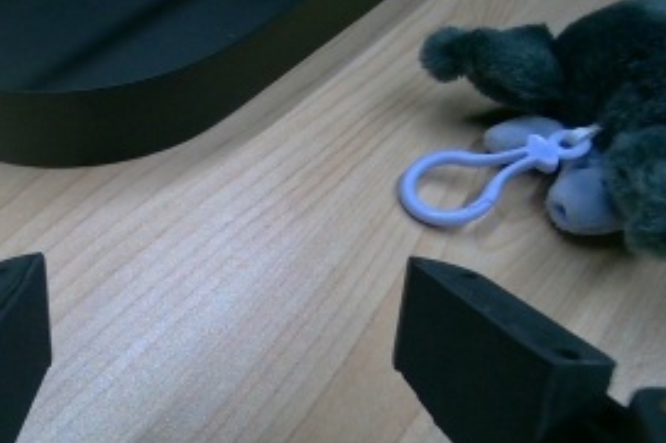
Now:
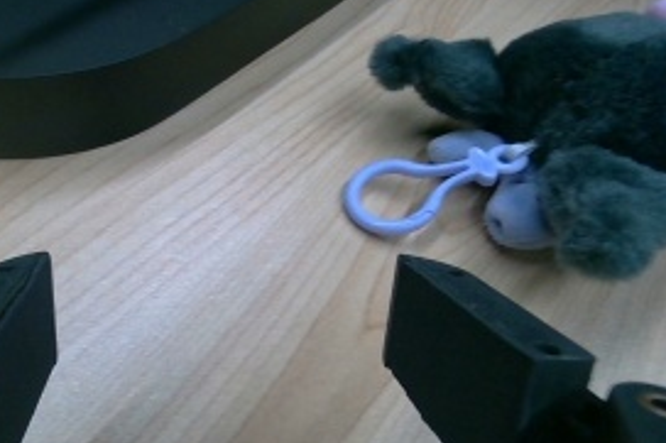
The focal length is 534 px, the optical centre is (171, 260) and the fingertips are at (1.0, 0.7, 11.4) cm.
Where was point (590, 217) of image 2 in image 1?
[661, 198]
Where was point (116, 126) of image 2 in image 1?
[170, 132]
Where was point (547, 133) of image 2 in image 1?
[611, 115]
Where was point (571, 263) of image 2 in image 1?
[643, 246]
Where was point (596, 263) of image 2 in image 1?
out of view
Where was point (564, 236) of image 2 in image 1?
[633, 219]
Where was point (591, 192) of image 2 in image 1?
[661, 172]
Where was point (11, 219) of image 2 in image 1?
[77, 223]
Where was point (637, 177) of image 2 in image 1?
out of view
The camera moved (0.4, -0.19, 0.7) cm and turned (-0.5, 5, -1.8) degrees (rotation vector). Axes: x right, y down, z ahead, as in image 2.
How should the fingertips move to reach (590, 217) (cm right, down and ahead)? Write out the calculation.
Same point in image 1: (661, 198)
Lens distortion: small
Without the rotation = (661, 198) rotated by (0.5, -5, 1.8) degrees = (583, 211)
Disparity in x = 583 - 590 = -7 px, too small to triangulate
Depth ≈ 12.1 cm
Right of the camera = (x - centre x) × depth / focal length = (590 - 171) × 12.1 / 534 = 9.5 cm
Down from the camera = (y - centre y) × depth / focal length = (217 - 260) × 12.1 / 534 = -1.0 cm
From the fingertips = (right, down, depth) - fingertips = (9.5, -1.0, 12.1) - (1.0, 0.7, 11.4) = (8.5, -1.7, 0.7) cm
Is that point where the fingertips would close? no
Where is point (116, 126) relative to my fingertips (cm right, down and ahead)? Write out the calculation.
Same point in image 1: (170, 132)
Lens distortion: small, but there's too little parallax to triangulate reliably
Depth ≈ 17.2 cm
Right of the camera = (x - centre x) × depth / focal length = (116 - 171) × 17.2 / 534 = -1.8 cm
Down from the camera = (y - centre y) × depth / focal length = (126 - 260) × 17.2 / 534 = -4.3 cm
From the fingertips = (right, down, depth) - fingertips = (-1.8, -4.3, 17.2) - (1.0, 0.7, 11.4) = (-2.8, -5.0, 5.8) cm
Is that point where the fingertips would close? no
